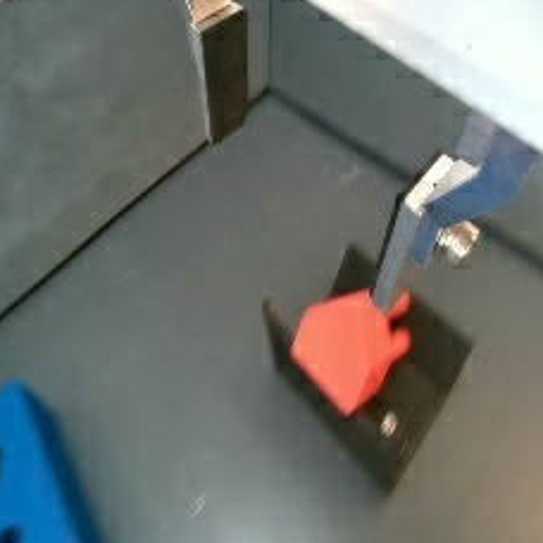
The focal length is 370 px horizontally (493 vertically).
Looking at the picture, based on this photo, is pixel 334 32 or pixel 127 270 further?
pixel 334 32

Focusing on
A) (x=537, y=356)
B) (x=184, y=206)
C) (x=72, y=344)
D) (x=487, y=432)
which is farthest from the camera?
(x=184, y=206)

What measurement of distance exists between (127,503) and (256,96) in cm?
41.4

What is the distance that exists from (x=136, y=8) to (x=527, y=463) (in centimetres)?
53.2

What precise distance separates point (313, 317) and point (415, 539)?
5.40 inches

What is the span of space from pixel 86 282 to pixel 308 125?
1.018ft

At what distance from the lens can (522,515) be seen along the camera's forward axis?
0.254m

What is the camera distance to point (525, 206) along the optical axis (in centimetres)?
34.9

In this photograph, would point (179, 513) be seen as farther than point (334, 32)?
No

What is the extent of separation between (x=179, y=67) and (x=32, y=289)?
10.58 inches

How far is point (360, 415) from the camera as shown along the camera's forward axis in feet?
0.796

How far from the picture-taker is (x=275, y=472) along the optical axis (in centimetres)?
29.0

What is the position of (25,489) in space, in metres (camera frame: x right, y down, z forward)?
(-0.171, 0.114, 0.258)

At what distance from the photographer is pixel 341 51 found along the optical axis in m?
0.468

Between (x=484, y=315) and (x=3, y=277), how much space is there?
486 mm

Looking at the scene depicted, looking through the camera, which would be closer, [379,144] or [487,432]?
[487,432]

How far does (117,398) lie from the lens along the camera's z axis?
34.0 centimetres

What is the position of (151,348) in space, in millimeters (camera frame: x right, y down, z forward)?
(-116, 56, 361)

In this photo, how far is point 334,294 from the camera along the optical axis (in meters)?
0.354

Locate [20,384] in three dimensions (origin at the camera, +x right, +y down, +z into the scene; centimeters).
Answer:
(-20.5, 6.9, 30.3)

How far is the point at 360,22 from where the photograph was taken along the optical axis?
0.267 ft

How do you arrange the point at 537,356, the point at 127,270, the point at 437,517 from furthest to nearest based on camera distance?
the point at 127,270
the point at 537,356
the point at 437,517

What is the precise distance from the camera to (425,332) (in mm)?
301
